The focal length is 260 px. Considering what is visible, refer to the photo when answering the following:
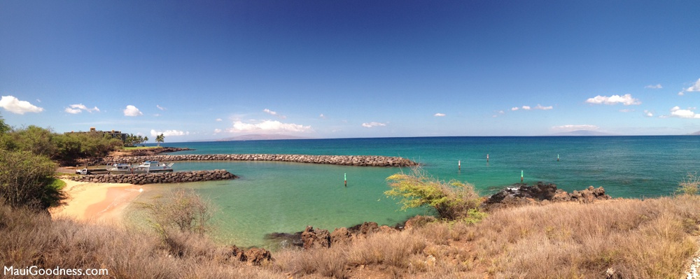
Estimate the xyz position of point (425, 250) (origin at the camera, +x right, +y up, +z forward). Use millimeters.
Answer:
(1938, -2867, 6793)

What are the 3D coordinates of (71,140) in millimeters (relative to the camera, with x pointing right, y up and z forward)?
(-46592, -234, 44156)

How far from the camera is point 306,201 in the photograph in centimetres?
1830

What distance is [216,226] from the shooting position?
12.7 m

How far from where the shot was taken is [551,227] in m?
7.25

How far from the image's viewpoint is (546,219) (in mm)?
8164

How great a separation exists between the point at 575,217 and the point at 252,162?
4959 centimetres

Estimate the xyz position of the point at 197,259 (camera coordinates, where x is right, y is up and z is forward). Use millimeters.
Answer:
(-3249, -2558, 5602)

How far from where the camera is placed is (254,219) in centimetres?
1419

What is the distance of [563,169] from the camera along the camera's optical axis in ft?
107

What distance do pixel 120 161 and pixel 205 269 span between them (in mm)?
58059

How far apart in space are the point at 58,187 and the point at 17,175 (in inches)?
469

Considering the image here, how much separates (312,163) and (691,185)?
41.3 metres

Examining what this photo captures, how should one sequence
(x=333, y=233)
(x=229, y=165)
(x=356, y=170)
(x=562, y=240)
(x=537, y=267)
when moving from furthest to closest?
(x=229, y=165), (x=356, y=170), (x=333, y=233), (x=562, y=240), (x=537, y=267)

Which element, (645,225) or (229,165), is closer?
(645,225)

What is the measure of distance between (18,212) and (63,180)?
26191 millimetres

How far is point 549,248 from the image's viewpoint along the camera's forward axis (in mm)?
5352

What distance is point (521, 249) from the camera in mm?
5676

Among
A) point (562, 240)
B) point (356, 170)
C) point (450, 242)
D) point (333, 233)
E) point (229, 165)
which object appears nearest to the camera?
point (562, 240)

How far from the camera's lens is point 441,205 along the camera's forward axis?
1112 cm

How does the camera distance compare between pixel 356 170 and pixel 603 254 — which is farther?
pixel 356 170

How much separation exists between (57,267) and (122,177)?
101 feet

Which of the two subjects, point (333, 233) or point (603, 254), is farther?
point (333, 233)
